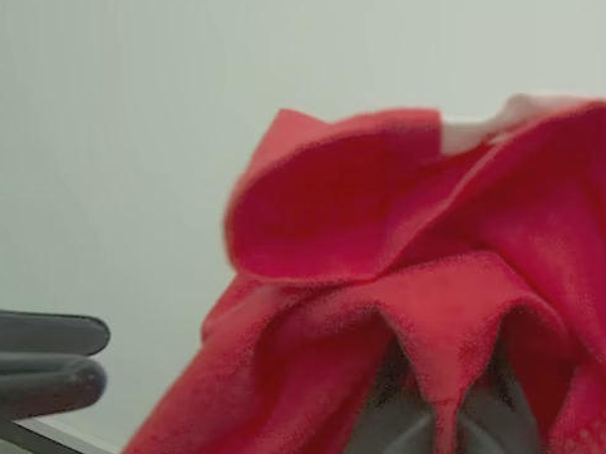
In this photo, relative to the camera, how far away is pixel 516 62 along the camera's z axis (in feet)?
1.954

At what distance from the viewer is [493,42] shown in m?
0.605

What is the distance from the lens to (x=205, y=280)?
83.6 cm

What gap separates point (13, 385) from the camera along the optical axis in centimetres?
15.2

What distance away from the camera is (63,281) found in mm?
968

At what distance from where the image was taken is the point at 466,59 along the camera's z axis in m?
0.623

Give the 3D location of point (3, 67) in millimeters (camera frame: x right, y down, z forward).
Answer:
(-391, -212, 941)

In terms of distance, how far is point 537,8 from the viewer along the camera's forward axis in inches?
22.75

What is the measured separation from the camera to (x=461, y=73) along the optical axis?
2.058 ft

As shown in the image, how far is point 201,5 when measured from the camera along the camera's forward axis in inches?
30.77

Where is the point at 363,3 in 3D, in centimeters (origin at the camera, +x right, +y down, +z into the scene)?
(6.4, -24.0, 67.6)

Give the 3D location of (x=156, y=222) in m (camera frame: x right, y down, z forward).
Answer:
(-0.185, -0.005, 0.861)
